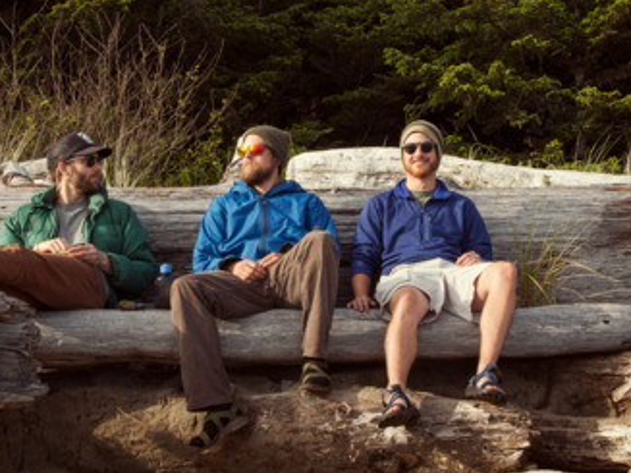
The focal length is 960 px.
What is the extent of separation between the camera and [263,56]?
13.9 m

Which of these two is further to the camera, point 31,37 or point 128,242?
point 31,37

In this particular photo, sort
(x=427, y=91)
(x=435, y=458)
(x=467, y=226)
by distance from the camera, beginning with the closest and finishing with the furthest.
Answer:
(x=435, y=458) < (x=467, y=226) < (x=427, y=91)

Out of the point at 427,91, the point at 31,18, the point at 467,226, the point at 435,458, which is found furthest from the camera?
the point at 427,91

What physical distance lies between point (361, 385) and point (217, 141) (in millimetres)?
5802

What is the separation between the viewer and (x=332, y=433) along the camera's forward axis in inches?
169

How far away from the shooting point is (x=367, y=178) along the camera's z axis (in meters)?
7.46

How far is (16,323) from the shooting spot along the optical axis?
14.3 ft

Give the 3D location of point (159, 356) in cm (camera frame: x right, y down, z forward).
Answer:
(-74, 56, 460)

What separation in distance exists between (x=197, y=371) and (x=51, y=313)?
2.90 feet

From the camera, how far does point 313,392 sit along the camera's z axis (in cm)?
438

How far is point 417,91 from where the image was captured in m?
12.7

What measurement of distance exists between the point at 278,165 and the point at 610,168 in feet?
19.0

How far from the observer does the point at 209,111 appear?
511 inches

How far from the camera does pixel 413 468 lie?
13.9 ft

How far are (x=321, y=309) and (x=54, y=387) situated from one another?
4.48ft

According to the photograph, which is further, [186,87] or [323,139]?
[323,139]

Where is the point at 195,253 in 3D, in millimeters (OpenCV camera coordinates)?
(-624, 87, 5038)

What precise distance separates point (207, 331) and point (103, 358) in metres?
0.59

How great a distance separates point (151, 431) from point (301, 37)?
406 inches

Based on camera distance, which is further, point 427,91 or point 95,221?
point 427,91

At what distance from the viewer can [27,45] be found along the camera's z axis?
37.6 ft

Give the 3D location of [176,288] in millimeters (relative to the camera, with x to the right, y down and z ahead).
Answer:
(-641, 237, 4466)
